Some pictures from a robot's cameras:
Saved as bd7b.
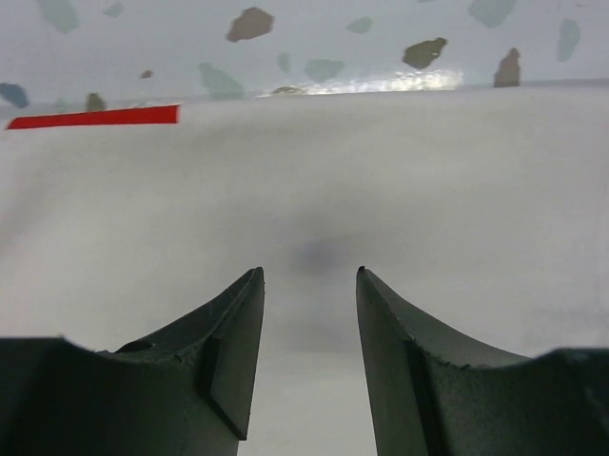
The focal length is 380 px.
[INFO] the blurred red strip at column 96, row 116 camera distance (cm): 17.0
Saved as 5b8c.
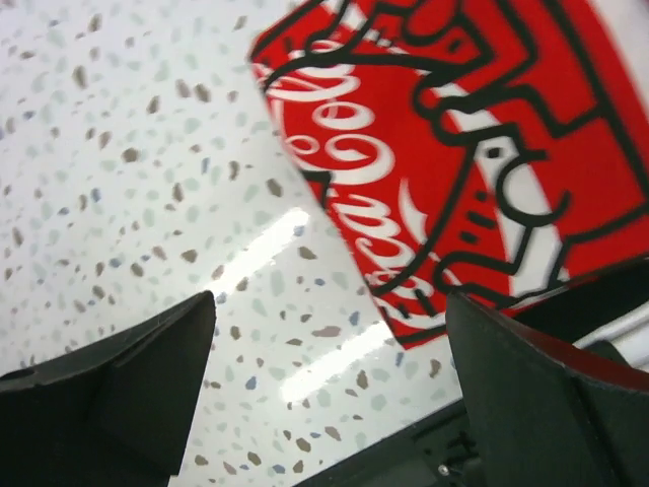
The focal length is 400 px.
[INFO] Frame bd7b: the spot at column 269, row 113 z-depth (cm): 17.1
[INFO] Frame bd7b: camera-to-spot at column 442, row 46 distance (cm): 16.4
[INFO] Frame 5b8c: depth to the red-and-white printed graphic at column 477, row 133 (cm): 22.0
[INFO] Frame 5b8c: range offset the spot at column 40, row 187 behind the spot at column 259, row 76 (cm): 20.3
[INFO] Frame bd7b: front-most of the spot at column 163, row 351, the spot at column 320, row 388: spot at column 163, row 351
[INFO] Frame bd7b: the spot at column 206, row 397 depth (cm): 7.2
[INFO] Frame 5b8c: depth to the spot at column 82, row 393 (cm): 7.0
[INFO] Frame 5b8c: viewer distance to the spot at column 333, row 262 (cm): 38.7
